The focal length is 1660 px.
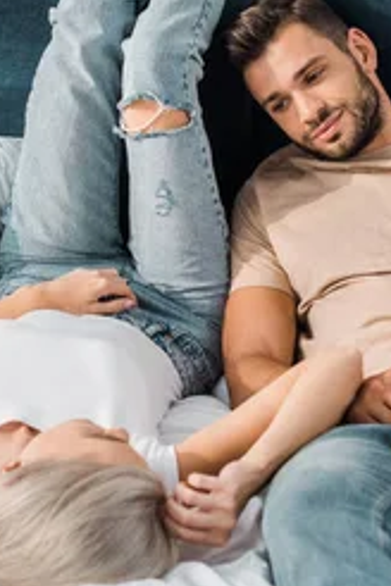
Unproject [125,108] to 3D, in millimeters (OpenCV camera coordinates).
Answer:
(-101, -264, 2369)

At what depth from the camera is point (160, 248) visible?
2346 millimetres

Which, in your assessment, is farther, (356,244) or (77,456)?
(356,244)

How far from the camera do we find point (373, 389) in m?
2.04

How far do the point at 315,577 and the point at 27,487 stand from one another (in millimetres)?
306

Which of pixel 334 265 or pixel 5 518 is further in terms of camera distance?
pixel 334 265

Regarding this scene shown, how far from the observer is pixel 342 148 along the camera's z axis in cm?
232

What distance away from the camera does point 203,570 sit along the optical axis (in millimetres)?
1753

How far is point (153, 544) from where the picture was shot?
1.74m

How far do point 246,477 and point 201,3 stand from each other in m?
0.79

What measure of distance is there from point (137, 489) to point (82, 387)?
13.3 inches

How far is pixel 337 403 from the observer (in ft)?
6.57

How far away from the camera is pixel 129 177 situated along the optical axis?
241 cm

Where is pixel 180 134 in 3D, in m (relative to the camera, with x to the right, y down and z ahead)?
(-0.02, -0.22, 2.33)

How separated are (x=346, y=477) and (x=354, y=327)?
0.41 m

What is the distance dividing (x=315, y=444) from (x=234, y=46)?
0.67 metres

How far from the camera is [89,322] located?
2.20m

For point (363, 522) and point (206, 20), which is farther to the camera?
point (206, 20)

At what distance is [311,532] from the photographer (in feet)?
5.72

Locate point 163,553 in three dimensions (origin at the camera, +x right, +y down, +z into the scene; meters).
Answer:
(-0.03, 0.27, 1.75)

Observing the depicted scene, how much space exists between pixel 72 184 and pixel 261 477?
62 centimetres
